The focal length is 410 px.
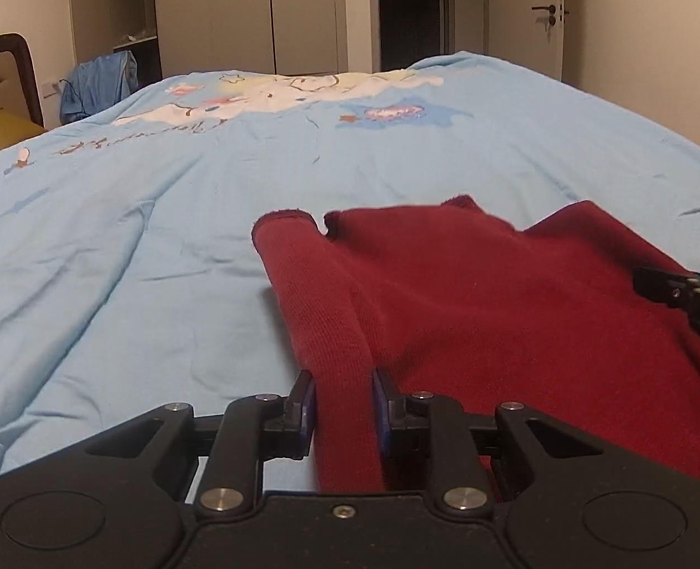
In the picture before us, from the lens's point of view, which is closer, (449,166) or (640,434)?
(640,434)

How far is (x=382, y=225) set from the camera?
285 mm

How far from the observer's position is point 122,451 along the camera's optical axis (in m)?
0.075

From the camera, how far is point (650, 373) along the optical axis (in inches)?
6.68

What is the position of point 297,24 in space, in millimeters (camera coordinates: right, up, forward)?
(-343, 1709, 2328)

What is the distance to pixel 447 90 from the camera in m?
0.944

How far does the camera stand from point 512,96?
81.7cm

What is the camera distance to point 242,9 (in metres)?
2.235

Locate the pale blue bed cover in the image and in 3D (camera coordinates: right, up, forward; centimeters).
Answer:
(129, 241), at (-19.8, 3.8, 33.6)

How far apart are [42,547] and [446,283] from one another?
0.223 m

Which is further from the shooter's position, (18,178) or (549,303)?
(18,178)

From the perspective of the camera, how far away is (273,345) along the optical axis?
23.8cm

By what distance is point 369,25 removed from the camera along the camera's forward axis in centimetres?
237.1

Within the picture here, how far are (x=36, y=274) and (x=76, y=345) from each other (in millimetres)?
120

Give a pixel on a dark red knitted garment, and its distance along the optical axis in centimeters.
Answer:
[496,297], 22.3 centimeters

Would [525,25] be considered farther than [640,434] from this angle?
Yes

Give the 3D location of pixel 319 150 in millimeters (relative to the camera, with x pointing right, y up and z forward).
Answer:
(-43, 188, 562)

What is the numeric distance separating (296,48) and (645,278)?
2.764 metres

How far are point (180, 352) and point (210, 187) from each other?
27.9 centimetres
